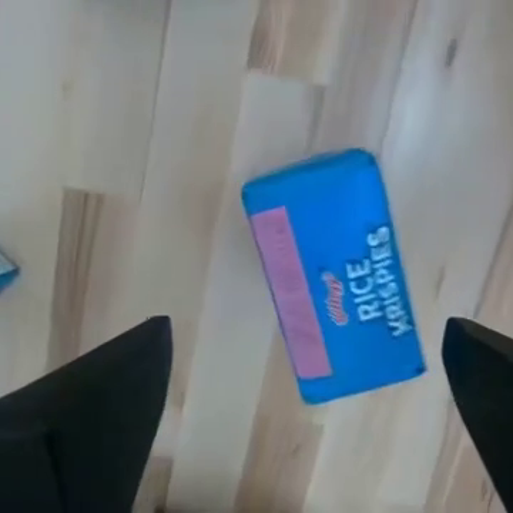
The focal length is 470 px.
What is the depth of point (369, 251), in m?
0.134
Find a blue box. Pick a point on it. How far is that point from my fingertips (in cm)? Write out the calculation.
Where the fingertips would meet: at (310, 337), depth ≈ 10.9 cm
Blue box: at (317, 205), depth ≈ 13.2 cm
Forward = object depth − fingertip depth = 13.2 − 10.9 = 2.3 cm
Right of the fingertips ≈ 0.4 cm
Down from the fingertips ≈ -3.3 cm
Distance = √(forward² + right² + down²) = √(2.3² + 0.4² + (-3.3)²) = 4.0 cm
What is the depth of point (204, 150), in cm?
24.8
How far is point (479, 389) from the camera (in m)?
0.092
